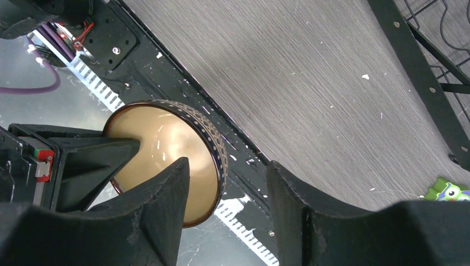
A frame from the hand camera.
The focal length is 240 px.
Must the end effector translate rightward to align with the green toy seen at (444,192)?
Yes.
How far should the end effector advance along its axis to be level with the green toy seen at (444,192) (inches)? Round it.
3
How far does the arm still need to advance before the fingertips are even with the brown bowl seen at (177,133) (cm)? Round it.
6
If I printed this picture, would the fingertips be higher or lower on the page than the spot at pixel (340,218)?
Higher.
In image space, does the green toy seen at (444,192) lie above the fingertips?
No.
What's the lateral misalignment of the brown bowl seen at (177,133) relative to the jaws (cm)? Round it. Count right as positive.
-5
